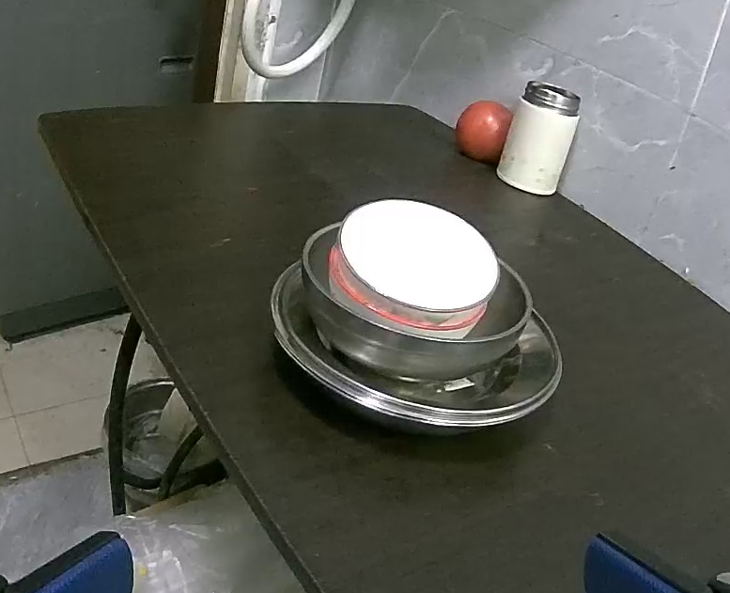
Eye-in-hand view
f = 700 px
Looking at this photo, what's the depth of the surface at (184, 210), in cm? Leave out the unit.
52.9
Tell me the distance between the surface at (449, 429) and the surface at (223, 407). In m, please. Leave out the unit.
0.114
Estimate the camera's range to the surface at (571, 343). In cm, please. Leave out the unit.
47.5
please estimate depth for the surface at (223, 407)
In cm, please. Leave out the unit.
34.8
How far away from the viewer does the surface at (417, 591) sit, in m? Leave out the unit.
0.274
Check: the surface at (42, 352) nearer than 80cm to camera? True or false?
False.
